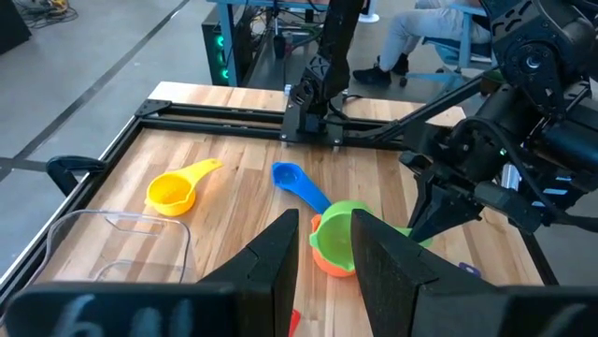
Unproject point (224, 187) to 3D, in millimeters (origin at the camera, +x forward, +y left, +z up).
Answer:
(549, 138, -30)

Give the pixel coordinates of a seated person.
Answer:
(425, 29)

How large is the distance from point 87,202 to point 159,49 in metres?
2.859

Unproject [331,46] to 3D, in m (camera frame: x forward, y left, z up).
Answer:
(0.488, -0.049, 0.201)

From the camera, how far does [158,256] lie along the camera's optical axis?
0.450m

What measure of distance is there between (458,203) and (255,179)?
0.355 m

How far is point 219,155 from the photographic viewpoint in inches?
23.91

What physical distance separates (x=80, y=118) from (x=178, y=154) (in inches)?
79.34

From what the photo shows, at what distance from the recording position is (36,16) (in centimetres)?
318.6

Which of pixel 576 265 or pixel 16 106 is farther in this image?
pixel 16 106

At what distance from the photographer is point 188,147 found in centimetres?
61.9

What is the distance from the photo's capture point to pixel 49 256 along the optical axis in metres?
0.438

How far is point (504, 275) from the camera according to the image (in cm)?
44.7

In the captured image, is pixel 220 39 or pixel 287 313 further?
pixel 220 39

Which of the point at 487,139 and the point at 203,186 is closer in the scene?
the point at 487,139

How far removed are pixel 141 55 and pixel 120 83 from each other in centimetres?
50.3

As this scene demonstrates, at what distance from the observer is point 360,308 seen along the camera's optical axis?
40.9cm

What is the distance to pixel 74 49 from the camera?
2.819 meters
